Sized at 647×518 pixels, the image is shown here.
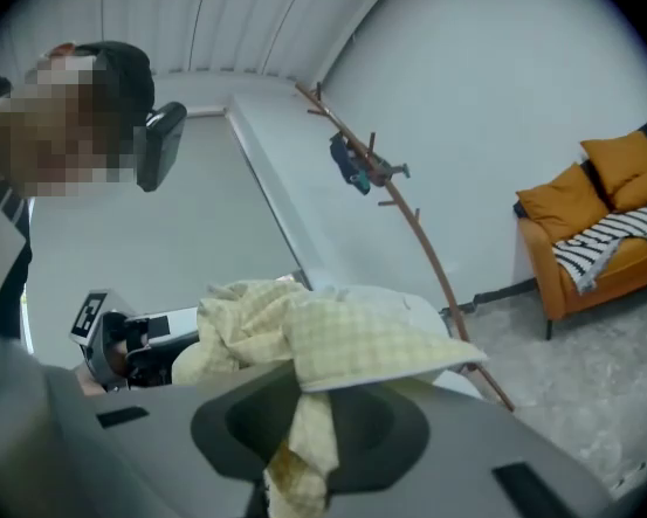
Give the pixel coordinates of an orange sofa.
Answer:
(590, 202)

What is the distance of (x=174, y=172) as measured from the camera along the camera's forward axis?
0.876 meters

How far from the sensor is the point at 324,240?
97.5 cm

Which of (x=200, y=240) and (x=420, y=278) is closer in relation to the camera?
(x=200, y=240)

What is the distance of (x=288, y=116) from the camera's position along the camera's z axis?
1315 millimetres

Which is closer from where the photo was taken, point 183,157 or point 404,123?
point 183,157

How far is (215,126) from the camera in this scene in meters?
1.174

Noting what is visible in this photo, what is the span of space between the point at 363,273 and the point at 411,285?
1.573ft

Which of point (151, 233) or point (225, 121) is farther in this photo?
point (225, 121)

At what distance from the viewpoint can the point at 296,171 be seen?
1.077 m

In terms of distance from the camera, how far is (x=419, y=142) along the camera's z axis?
3.953 ft

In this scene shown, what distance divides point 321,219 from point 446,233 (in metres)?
1.031

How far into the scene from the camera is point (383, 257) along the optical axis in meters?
1.187

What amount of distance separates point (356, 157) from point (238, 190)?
0.787 metres

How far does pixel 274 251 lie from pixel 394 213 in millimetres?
1094

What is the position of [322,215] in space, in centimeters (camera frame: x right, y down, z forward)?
(-0.5, -25.5, 103.7)

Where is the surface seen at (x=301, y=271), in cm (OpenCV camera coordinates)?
(-14.0, 8.1, 110.9)

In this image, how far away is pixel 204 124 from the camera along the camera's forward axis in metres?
1.125
